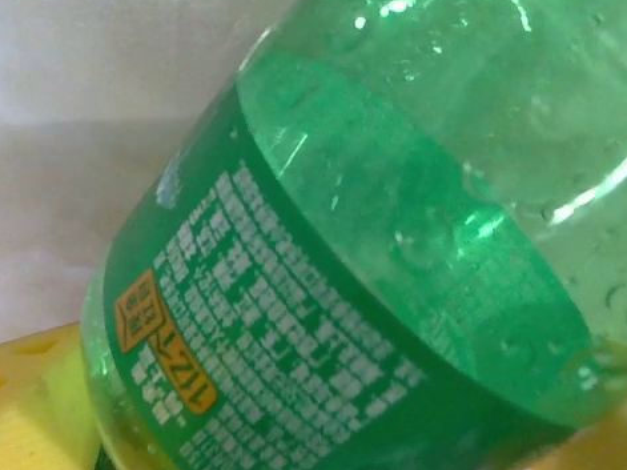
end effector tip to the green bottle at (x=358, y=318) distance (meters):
0.044
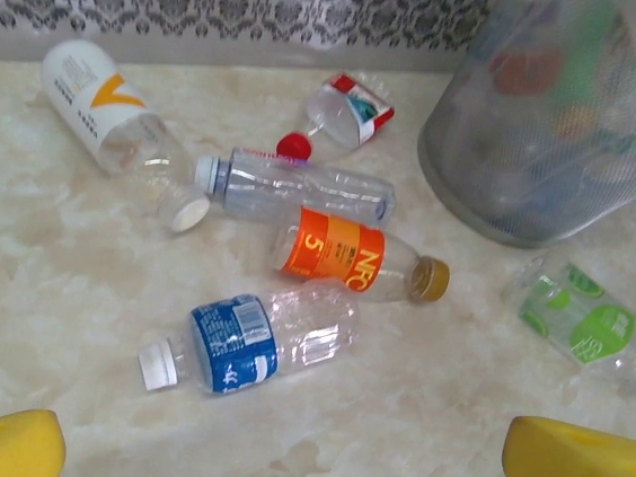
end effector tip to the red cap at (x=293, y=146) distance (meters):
0.361
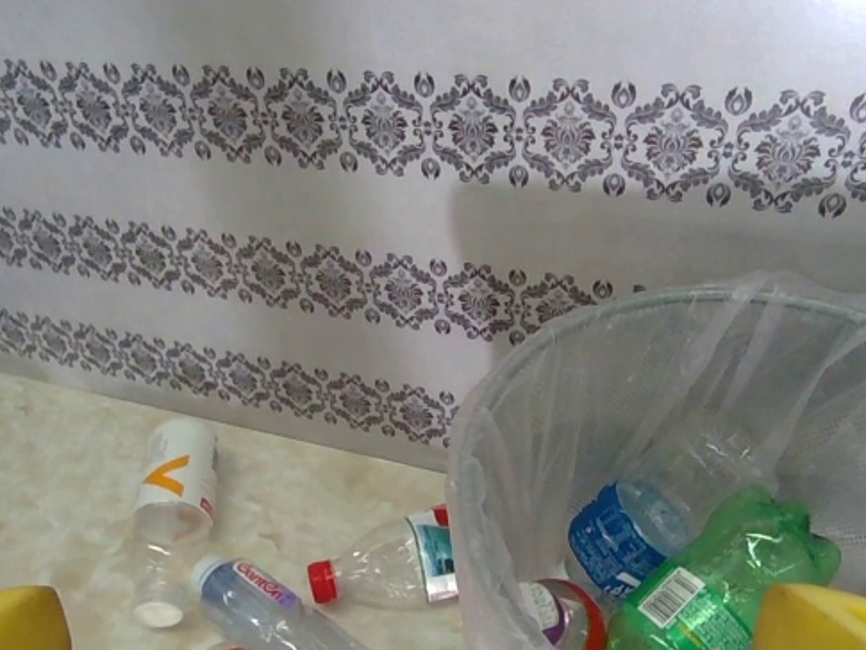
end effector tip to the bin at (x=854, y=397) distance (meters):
0.366
